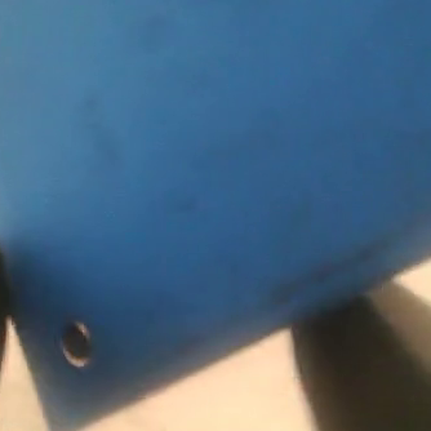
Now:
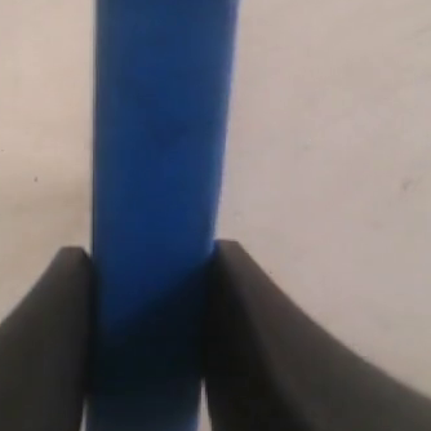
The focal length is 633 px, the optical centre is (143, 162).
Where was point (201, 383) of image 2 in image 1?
on the gripper
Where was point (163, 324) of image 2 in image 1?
on the gripper
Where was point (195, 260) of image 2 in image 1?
moved
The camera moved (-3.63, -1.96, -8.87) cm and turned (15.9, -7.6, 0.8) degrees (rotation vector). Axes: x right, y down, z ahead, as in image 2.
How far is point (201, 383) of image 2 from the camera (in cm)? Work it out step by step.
Match in image 1: it moves with the camera, so can't triangulate
Depth ≈ 7.1 cm
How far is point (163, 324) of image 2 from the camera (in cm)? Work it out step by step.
Match in image 1: it moves with the camera, so can't triangulate
Depth ≈ 8.8 cm
